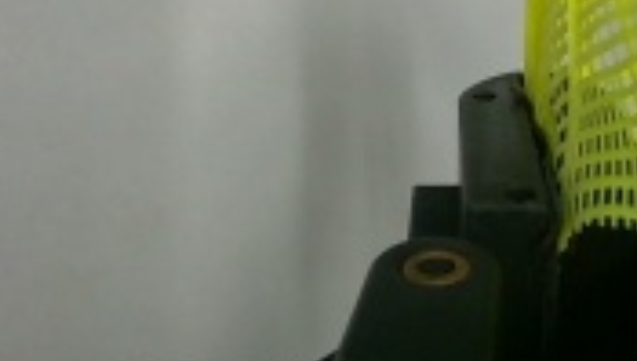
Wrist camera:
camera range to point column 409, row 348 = 65 mm
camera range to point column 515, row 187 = 83 mm
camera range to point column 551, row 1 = 92 mm
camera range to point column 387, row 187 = 199 mm
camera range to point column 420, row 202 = 97 mm
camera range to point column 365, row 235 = 198 mm
